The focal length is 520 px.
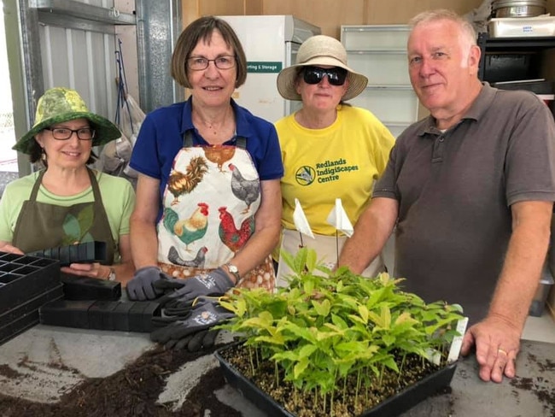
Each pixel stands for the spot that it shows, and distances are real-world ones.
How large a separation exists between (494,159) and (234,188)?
2.69 feet

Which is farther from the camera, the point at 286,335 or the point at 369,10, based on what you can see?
the point at 369,10

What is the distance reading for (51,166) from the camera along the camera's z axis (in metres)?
1.83

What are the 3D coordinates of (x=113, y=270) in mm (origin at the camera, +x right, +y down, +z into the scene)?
(-571, 216, 1801)

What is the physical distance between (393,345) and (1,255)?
108 centimetres

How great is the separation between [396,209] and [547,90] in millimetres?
1953

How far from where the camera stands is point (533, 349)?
1214 millimetres

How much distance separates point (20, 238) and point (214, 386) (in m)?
1.09

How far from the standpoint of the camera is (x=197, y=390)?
1.03 m

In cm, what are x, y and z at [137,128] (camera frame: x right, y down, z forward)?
(-80, -46, 296)

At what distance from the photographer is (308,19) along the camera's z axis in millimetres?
4930

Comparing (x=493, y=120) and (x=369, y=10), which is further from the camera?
(x=369, y=10)

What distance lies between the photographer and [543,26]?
9.88ft

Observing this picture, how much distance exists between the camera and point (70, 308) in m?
1.31

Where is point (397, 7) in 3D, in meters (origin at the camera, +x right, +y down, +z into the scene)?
(1.10, -1.85, 4.75)

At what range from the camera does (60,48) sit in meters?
2.60

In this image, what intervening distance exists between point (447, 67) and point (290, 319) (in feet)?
3.23

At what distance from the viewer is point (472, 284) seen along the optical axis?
1.59 metres

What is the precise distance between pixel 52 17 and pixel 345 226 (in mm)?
2100

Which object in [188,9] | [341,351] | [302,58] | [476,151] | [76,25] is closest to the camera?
[341,351]

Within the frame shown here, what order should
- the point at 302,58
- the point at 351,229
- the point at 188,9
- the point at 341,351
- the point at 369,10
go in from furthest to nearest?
1. the point at 369,10
2. the point at 188,9
3. the point at 302,58
4. the point at 351,229
5. the point at 341,351

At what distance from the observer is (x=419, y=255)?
1656 mm

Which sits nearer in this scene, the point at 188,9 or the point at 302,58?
the point at 302,58
